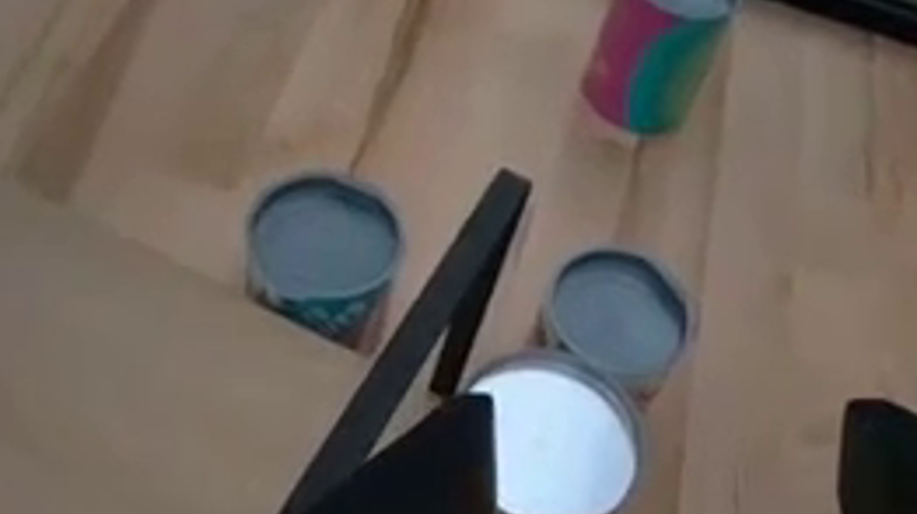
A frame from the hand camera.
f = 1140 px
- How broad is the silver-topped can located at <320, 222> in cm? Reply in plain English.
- 6.3 cm wide.
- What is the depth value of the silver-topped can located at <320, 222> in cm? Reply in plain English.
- The silver-topped can located at <320, 222> sits about 47.4 cm away.
